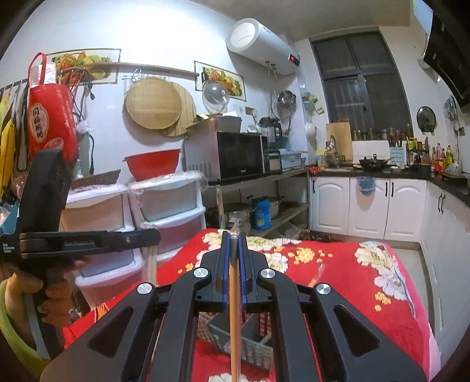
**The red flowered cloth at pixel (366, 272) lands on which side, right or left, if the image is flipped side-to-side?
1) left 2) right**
1) left

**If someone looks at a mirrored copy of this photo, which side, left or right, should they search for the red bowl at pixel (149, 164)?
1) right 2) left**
1) right

